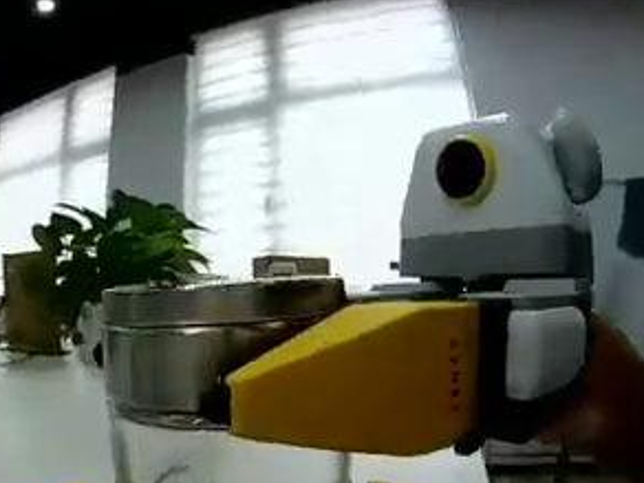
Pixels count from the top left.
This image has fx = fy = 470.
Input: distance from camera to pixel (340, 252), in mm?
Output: 2476 millimetres
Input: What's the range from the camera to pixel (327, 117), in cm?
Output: 258 centimetres
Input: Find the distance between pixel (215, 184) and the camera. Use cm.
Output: 274 centimetres
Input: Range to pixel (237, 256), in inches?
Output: 104 inches
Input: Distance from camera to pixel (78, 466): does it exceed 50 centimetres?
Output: nope
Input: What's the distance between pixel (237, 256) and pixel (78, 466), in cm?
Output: 239 centimetres
